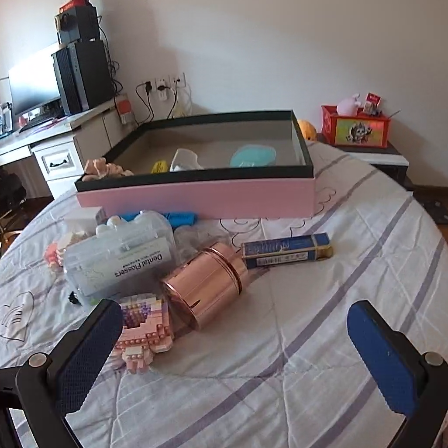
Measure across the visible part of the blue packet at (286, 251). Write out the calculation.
Physical span ≈ 2.3 cm
Edges: (285, 237), (288, 264)
Span in the image = √((288 − 285)² + (264 − 237)²) = 27 px
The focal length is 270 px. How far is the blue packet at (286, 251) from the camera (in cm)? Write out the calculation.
Distance = focal length × physical span / span in the image = 270 × 2.3 / 27 = 23.0 cm
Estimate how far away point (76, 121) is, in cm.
95.9
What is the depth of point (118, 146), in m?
0.386
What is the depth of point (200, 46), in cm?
116.3
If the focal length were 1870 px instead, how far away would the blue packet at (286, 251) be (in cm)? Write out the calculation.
Distance = focal length × physical span / span in the image = 1870 × 2.3 / 27 = 159.3 cm
